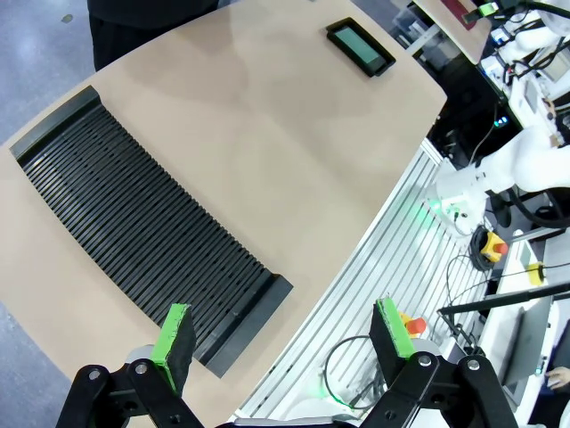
I need the depth offset of the spot at pixel 496,292 relative to the spot at pixel 88,192, please. Use centimeters. Round it. -> Roughly 57 cm.
Need depth of the spot at pixel 460,147 from the camera. Use centimeters. Round it. -> Roughly 245 cm.
Need the farther of the spot at pixel 508,126 and the spot at pixel 152,71 from the camera. -> The spot at pixel 508,126.
Quick one: depth of the spot at pixel 284,264 in centimeters? Round it. -> Roughly 55 cm.
what is distance between the spot at pixel 272,378 and the spot at pixel 460,147
Use centimeters. Round it. -> Roughly 256 cm.
If I drew a straight line from the spot at pixel 496,292 to the spot at pixel 152,71, how long would it be in centimeters? Round it. -> Roughly 127 cm.
